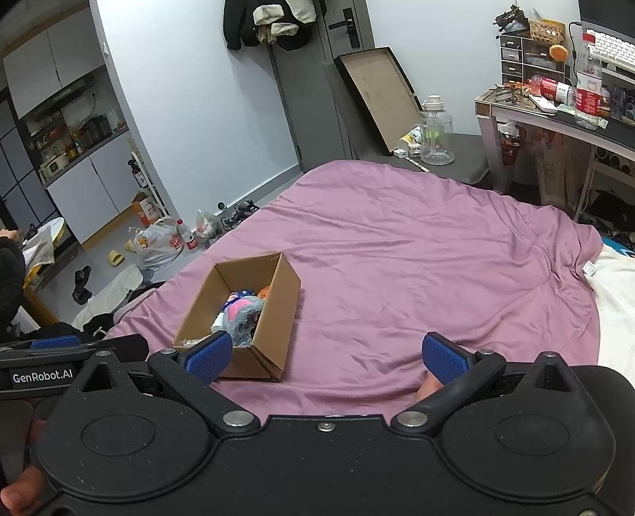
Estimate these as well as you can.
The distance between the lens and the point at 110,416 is 4.6 cm.
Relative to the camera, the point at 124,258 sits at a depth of 175.7 cm.
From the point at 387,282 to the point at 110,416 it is 50.2 cm.
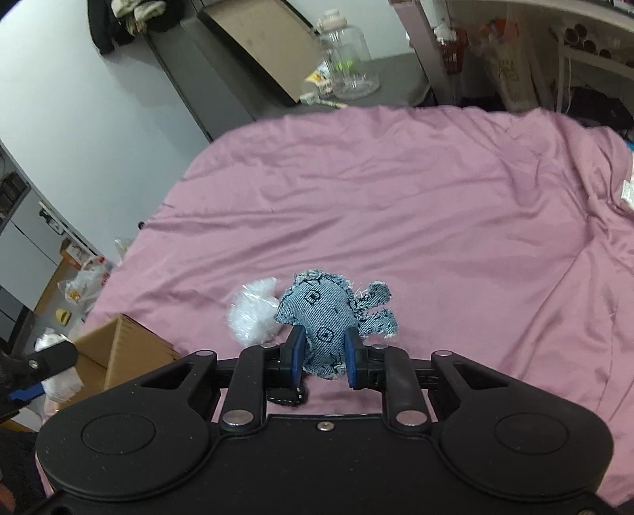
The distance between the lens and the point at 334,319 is 13.9 cm.
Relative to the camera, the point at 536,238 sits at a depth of 24.6 cm.
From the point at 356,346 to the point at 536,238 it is 25.2 cm.
